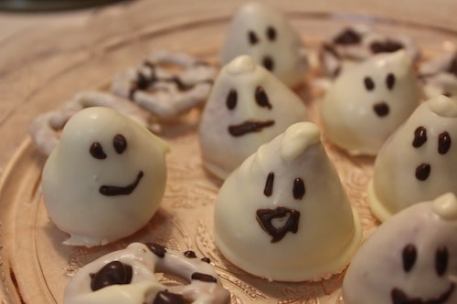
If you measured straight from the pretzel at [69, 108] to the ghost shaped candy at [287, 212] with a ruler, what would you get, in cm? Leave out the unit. 9.3
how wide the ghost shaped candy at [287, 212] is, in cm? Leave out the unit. 4.1
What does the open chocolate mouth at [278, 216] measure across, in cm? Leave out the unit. 1.1
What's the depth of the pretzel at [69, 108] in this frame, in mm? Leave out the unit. 328
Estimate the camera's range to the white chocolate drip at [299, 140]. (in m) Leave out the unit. 0.266
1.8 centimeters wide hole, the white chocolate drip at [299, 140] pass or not Yes.
